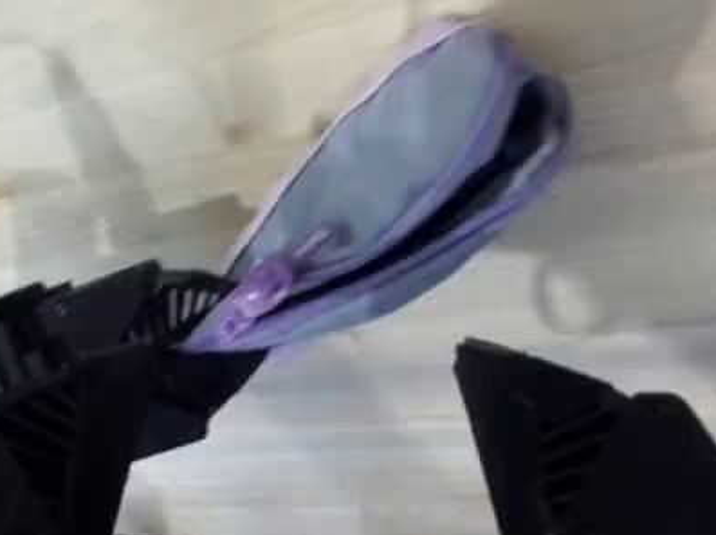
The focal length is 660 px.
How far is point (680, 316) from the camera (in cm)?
32.8
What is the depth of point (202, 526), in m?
0.51
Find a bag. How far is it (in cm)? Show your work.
Pixel: (417, 163)
Edges: (243, 350), (529, 65)
Apparent size = √((529 − 243)² + (350 − 65)²) = 404 px
True size ≈ 16.6 cm
Distance = focal length × true size ÷ apparent size = 660 × 16.6 ÷ 404 = 27.1 cm
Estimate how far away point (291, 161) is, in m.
0.35
